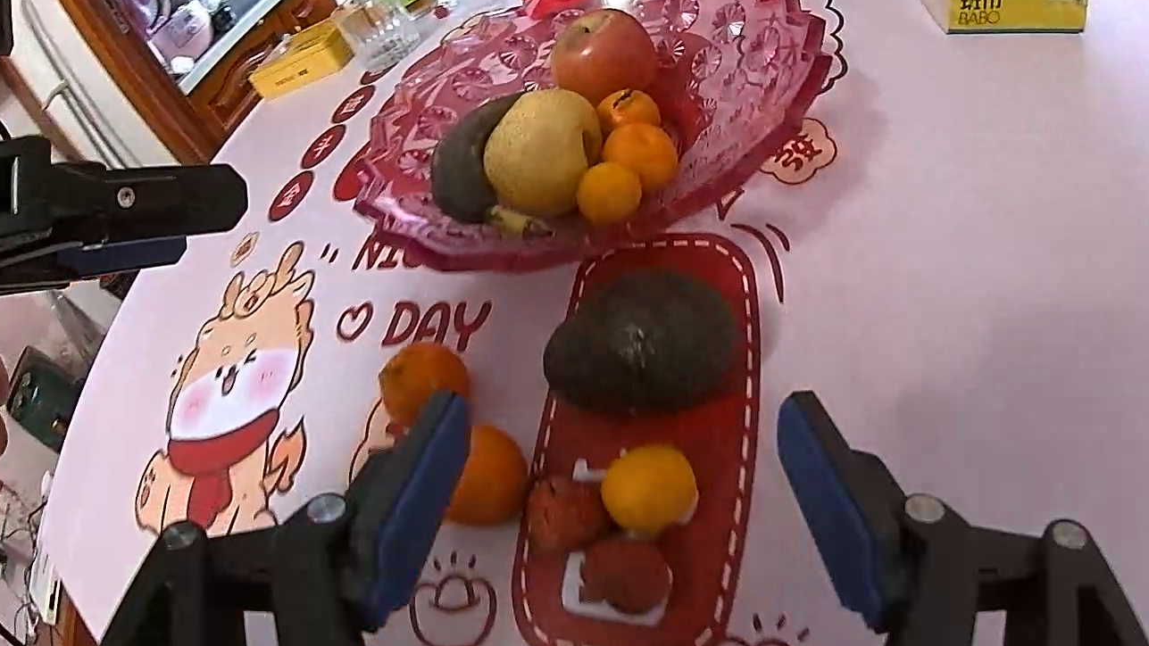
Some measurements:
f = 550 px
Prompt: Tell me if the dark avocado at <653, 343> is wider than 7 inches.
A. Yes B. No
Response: B

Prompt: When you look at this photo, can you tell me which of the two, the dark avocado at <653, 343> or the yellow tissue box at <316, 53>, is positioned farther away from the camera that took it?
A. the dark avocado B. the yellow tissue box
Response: B

